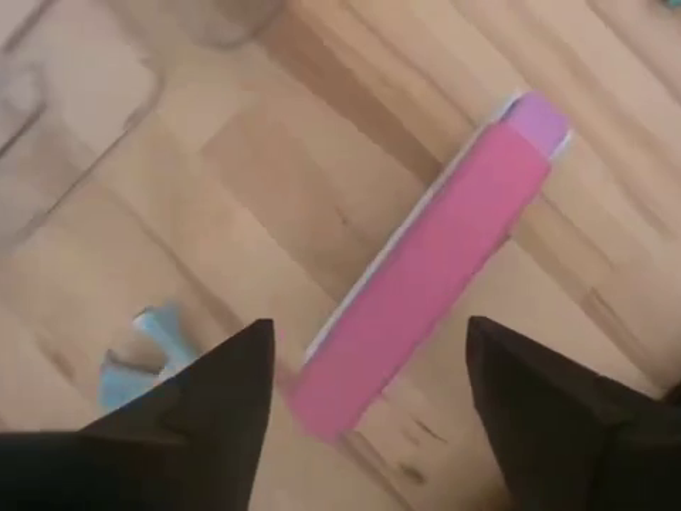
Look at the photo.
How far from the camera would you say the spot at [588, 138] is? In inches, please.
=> The depth at the spot at [588, 138] is 9.5 inches.
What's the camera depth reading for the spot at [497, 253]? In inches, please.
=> Looking through the camera, the spot at [497, 253] is about 9.5 inches away.
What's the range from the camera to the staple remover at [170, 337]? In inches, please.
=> As far as I can tell, the staple remover at [170, 337] is 9.6 inches from the camera.
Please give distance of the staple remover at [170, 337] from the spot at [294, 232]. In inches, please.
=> Measured point to point, the staple remover at [170, 337] and the spot at [294, 232] are 3.4 inches apart.
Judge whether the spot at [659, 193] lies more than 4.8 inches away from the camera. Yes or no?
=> Yes
